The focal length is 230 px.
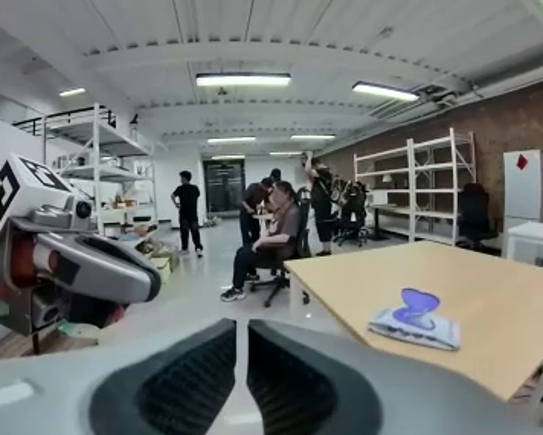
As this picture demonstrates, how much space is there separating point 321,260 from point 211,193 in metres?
5.048

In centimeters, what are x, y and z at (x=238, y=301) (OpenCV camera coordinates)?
(-35.0, 93.9, 248.0)

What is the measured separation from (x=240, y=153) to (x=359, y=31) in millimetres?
3869

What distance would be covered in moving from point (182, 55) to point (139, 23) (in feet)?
2.146

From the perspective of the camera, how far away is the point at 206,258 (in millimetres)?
4080

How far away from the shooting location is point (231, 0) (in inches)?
66.36

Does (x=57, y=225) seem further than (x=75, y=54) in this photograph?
No

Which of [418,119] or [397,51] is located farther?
[418,119]

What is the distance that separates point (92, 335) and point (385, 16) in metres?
4.374

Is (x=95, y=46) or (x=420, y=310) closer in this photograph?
(x=420, y=310)

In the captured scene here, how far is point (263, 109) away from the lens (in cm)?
456.2

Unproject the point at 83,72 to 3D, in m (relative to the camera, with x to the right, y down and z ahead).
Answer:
(-2.310, -1.830, 2.000)

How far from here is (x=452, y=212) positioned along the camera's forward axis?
408.5 centimetres

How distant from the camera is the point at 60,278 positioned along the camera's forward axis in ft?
0.423

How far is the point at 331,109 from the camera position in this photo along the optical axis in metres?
4.880

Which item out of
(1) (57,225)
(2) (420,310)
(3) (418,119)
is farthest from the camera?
(3) (418,119)

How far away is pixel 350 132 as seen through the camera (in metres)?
5.807

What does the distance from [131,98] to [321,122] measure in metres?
4.307

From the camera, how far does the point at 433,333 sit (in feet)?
1.594

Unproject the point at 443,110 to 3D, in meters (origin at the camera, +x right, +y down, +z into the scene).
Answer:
(3.574, -2.105, 3.997)

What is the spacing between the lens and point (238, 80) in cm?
272.1

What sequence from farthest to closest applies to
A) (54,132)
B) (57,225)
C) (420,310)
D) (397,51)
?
(397,51) > (54,132) > (420,310) > (57,225)

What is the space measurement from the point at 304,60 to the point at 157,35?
184.9cm
